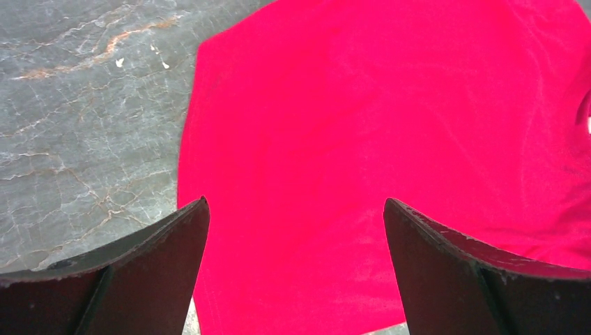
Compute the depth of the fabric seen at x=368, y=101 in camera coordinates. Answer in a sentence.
From the viewpoint of this photo, the fabric is 0.384 m away.
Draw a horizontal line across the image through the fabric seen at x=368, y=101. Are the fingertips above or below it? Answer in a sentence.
The fingertips appear below the fabric seen at x=368, y=101 in the image.
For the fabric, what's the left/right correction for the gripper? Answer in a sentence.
The side-to-side move that centers the gripper on the fabric is 0.090 m right.
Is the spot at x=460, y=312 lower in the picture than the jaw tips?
Yes.
